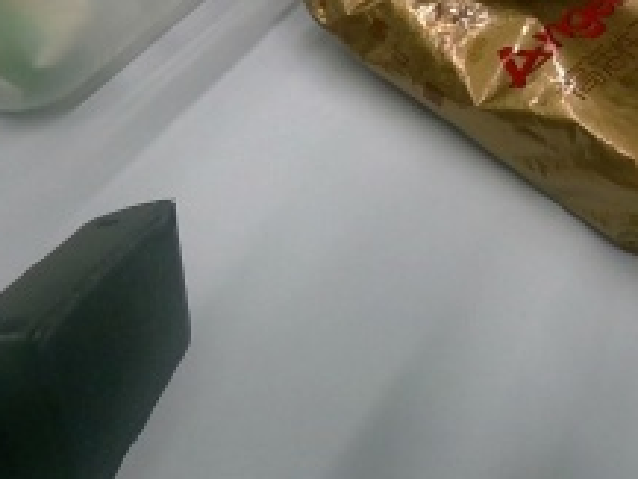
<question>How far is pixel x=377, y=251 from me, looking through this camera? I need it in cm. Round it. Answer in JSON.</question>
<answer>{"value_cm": 16}</answer>
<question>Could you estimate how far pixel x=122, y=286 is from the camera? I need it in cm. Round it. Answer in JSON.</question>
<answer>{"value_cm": 8}</answer>
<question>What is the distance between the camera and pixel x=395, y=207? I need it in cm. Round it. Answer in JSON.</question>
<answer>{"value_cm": 17}</answer>
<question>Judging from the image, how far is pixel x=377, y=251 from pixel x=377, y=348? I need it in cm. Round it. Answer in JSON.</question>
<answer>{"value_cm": 3}</answer>
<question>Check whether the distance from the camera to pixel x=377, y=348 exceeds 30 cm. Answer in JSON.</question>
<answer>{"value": false}</answer>
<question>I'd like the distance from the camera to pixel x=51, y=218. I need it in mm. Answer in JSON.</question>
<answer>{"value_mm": 183}</answer>
